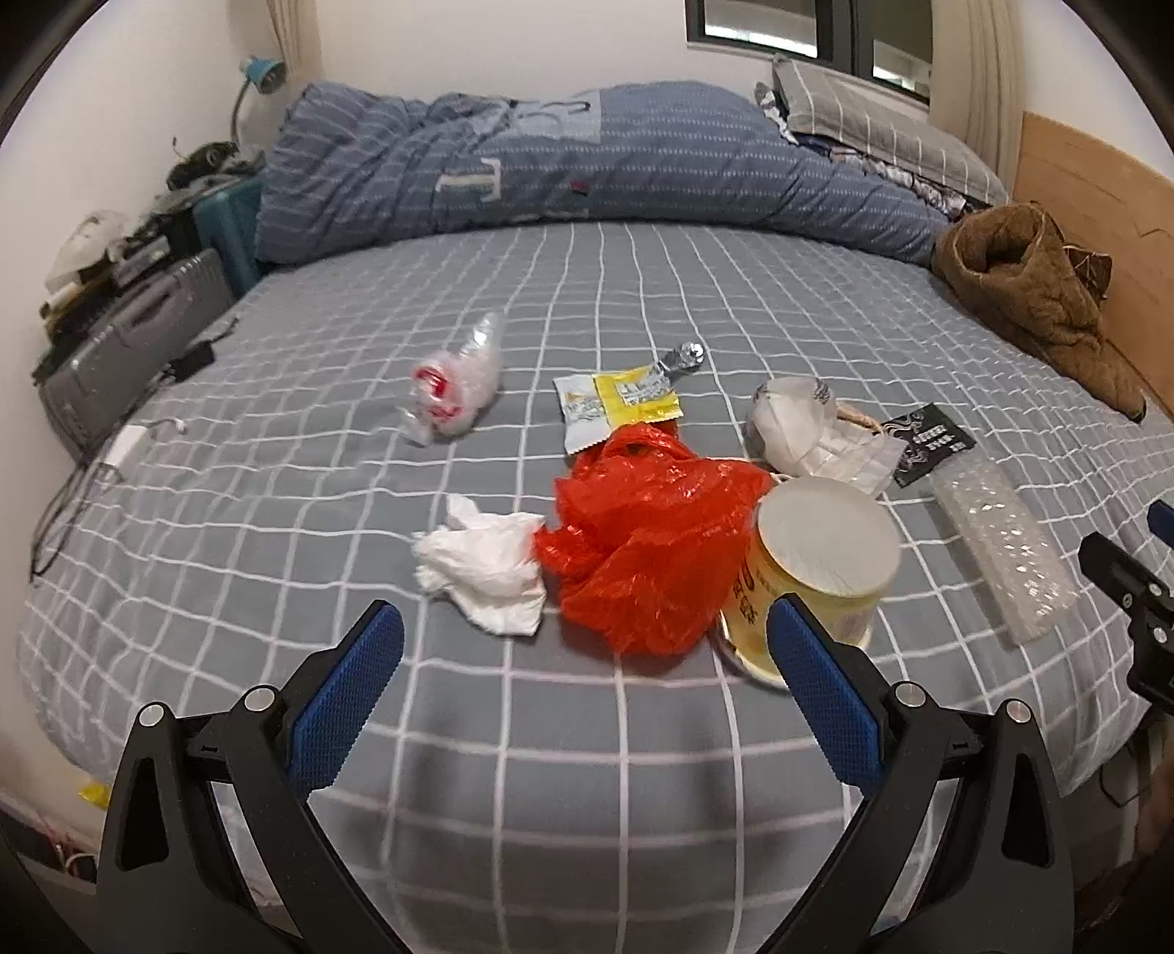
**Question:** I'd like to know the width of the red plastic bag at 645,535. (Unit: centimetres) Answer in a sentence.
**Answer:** The red plastic bag at 645,535 is roughly 8.3 centimetres across.

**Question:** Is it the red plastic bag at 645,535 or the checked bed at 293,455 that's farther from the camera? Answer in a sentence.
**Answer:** Ranking the red plastic bag at 645,535 and the checked bed at 293,455 by depth, the farther comes out as the checked bed.

